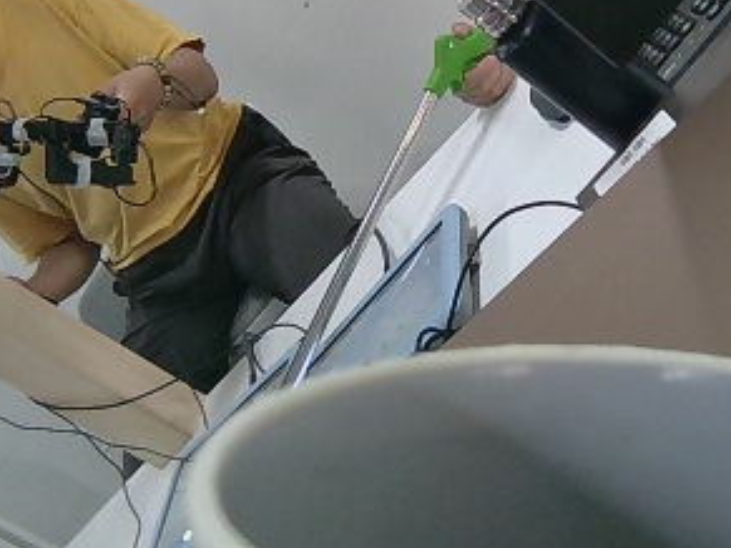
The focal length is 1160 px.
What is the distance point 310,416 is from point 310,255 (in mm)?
1761

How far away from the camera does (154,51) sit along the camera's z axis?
204.0 cm

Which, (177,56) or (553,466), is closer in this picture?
(553,466)

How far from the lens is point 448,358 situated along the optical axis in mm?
152

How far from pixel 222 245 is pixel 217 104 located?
0.259 m

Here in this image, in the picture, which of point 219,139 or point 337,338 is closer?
point 337,338

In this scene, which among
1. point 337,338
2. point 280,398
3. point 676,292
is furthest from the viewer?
point 337,338

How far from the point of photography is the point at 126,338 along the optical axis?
2134mm

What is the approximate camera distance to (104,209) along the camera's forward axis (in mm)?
2084

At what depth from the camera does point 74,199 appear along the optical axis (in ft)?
6.862

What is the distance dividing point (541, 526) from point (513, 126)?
121.6cm

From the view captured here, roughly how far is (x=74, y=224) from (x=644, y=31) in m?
1.559

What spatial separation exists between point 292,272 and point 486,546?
69.52 inches

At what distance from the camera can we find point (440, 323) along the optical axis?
110.6cm

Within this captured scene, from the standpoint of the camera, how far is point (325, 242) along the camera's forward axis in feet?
6.223

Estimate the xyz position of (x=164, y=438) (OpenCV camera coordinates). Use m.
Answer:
(-0.299, 0.246, 1.795)

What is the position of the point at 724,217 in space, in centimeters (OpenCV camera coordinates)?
(19.9, -3.1, 62.9)

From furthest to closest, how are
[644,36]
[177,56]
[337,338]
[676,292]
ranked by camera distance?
[177,56]
[337,338]
[644,36]
[676,292]

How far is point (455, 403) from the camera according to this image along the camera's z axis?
0.151 m

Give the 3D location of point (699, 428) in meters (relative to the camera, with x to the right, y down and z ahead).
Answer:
(0.043, 0.020, 0.148)

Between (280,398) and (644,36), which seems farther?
(644,36)

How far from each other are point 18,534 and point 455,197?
616 millimetres

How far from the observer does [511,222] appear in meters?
1.183
